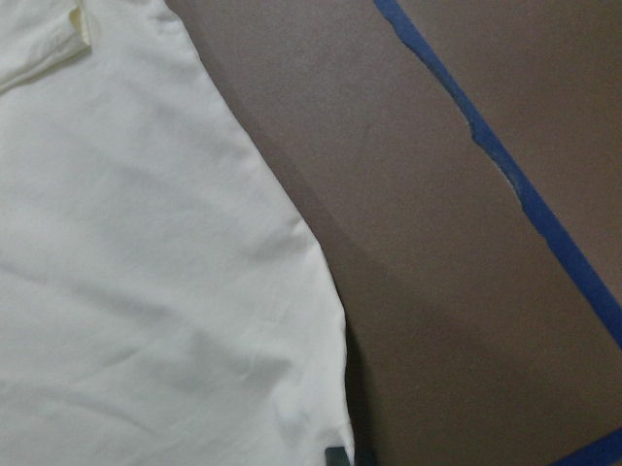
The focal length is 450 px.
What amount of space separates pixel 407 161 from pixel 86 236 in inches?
6.96

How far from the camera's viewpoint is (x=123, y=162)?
0.822 ft

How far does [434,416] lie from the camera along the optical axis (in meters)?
0.20

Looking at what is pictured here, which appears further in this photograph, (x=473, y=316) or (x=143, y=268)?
(x=143, y=268)

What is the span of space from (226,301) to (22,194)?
0.14 m

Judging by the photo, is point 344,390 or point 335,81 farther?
point 335,81

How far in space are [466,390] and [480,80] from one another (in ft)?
0.48

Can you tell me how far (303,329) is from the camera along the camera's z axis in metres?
0.21

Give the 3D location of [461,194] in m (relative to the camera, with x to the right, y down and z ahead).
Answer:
(0.070, -0.017, 0.211)

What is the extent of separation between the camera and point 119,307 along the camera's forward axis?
234 millimetres

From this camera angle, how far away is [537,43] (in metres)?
0.22

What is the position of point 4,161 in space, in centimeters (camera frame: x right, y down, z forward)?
(-18.5, -4.2, 26.9)

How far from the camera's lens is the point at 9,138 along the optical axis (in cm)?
27.1

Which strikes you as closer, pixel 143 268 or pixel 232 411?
pixel 232 411

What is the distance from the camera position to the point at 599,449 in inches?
7.11

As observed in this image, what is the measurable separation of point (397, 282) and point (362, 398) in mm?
55

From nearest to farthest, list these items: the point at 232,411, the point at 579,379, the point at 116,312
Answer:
the point at 579,379 → the point at 232,411 → the point at 116,312

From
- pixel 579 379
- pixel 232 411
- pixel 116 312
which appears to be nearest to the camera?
pixel 579 379

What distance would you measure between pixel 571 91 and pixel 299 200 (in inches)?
5.44

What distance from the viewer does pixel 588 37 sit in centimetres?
21.3

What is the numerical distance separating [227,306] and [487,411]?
0.415 ft

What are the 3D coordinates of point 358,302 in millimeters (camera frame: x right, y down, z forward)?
(22, 33, 212)

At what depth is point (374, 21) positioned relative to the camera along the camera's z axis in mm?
237
